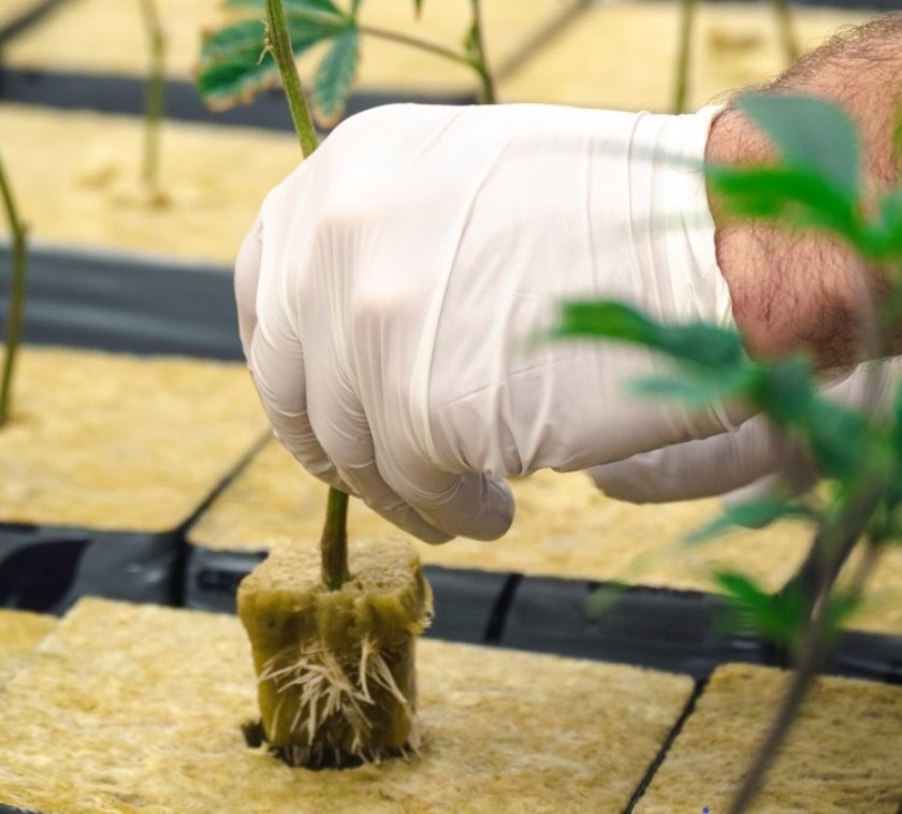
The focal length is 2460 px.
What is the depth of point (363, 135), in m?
0.621
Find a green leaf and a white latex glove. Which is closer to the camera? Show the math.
Green leaf: at (651, 334), depth ≈ 41.0 cm
White latex glove: at (468, 294), depth ≈ 59.4 cm
Compare the depths: 41.0 < 59.4
Answer: green leaf
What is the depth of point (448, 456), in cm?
61.0
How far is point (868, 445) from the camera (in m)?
0.413
